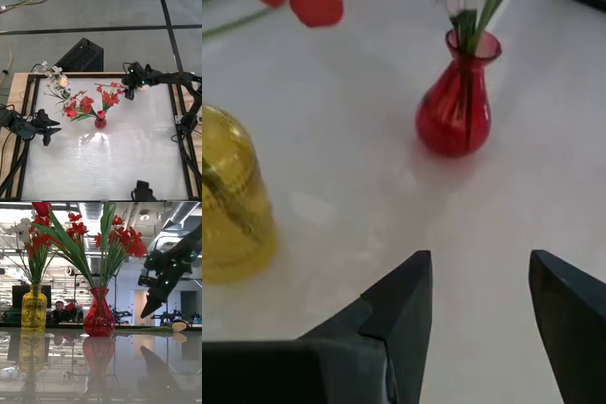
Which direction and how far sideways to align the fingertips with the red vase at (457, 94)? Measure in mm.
3 millimeters left.
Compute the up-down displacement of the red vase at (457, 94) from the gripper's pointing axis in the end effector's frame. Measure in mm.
39 millimeters up.
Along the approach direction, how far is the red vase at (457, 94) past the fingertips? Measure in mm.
215 millimeters.
